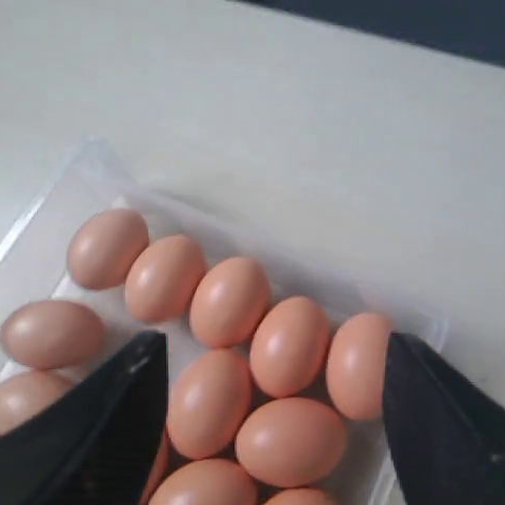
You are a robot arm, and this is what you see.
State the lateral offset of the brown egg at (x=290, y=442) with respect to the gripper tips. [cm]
right: 0.6

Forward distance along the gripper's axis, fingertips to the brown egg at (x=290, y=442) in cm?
9.5

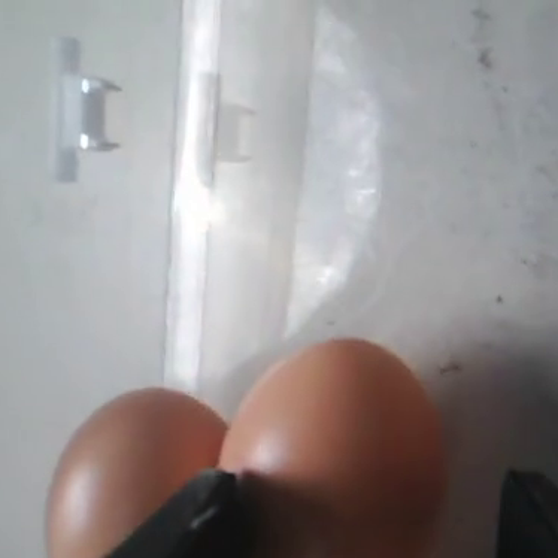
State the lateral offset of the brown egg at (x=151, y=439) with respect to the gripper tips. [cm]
left: 4.2

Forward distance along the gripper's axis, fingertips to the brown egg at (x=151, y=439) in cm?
2.2

